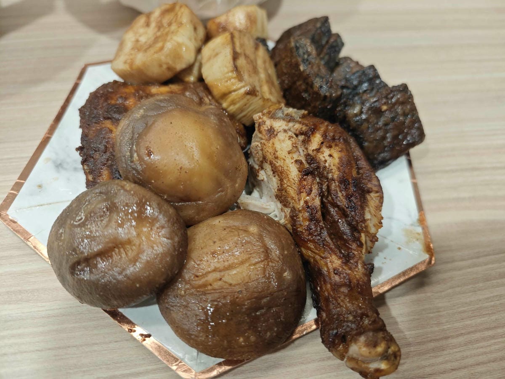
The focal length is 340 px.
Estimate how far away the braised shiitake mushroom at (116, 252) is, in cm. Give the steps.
Edge pixels: (47, 244), (187, 244)
True span ≈ 5.9 cm
Apparent span = 187 − 47 = 140 px
Depth = focal length × true span ÷ apparent span = 340 × 5.9 ÷ 140 = 14.3 cm
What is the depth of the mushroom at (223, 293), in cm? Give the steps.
Edge pixels: (232, 210), (231, 359)
True span ≈ 6.1 cm
Apparent span = √((232 − 231)² + (359 − 210)²) = 149 px
Depth = focal length × true span ÷ apparent span = 340 × 6.1 ÷ 149 = 13.9 cm
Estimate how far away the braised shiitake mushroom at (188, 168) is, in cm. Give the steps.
Edge pixels: (115, 159), (246, 159)
True span ≈ 6.0 cm
Apparent span = 246 − 115 = 131 px
Depth = focal length × true span ÷ apparent span = 340 × 6.0 ÷ 131 = 15.6 cm
